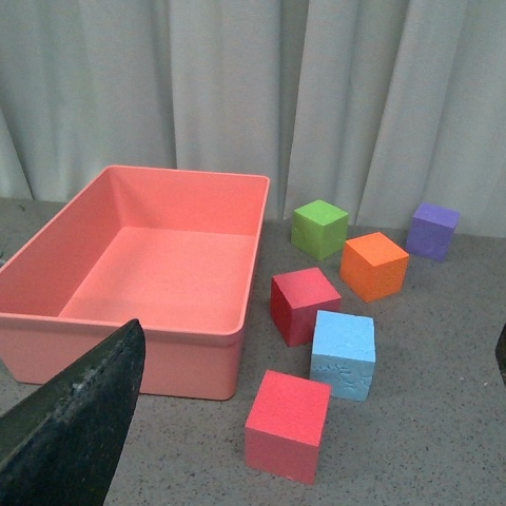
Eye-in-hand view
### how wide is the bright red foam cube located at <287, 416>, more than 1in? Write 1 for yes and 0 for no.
1

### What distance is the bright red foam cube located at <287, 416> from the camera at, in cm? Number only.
33.5

